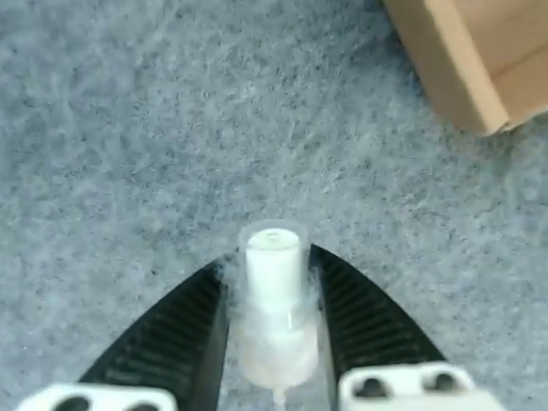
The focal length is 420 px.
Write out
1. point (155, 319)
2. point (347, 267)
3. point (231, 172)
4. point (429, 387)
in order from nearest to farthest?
point (429, 387) < point (155, 319) < point (347, 267) < point (231, 172)

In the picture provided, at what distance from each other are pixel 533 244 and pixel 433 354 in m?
0.097

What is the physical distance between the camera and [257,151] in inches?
5.83

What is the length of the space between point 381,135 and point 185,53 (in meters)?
0.071

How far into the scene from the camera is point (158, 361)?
3.46 inches

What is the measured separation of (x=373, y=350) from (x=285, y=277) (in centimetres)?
3.4

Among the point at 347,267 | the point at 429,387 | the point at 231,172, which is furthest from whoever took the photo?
the point at 231,172

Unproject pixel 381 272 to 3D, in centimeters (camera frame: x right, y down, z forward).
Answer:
(4.1, 2.6, 16.3)

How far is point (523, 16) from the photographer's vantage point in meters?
0.129

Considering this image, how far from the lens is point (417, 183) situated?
15.0 cm

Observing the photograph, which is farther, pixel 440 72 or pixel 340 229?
pixel 340 229

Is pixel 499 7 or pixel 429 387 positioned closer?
pixel 429 387

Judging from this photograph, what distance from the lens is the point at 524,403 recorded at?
183mm

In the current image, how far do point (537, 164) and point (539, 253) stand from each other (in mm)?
35

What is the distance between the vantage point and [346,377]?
0.261ft

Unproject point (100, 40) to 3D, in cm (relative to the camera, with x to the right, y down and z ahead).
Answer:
(-5.6, -5.3, 13.7)

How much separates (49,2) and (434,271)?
16.1 cm

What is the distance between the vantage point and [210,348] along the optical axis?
97 mm

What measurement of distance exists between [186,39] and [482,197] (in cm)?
11.5

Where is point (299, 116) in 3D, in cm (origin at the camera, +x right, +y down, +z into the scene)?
(0.9, -3.0, 14.3)

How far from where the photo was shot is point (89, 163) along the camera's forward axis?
15.1cm

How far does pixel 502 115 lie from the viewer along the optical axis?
10.0 cm

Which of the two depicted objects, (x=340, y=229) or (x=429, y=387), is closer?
(x=429, y=387)
